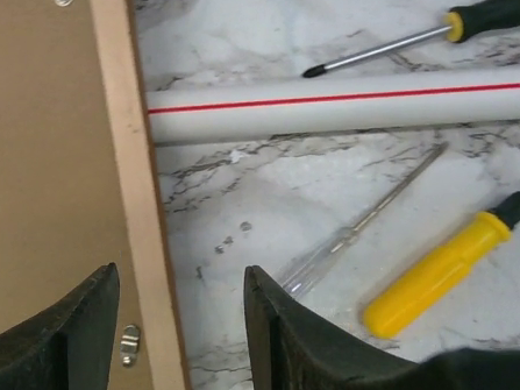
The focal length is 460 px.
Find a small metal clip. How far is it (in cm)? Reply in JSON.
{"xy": [130, 338], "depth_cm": 22.8}
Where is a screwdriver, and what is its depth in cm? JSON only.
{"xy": [446, 266], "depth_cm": 21.9}
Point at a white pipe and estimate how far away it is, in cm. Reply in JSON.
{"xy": [513, 91], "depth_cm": 20.4}
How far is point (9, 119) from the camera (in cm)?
21.7
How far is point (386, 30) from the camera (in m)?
0.233
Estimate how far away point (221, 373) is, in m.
0.245
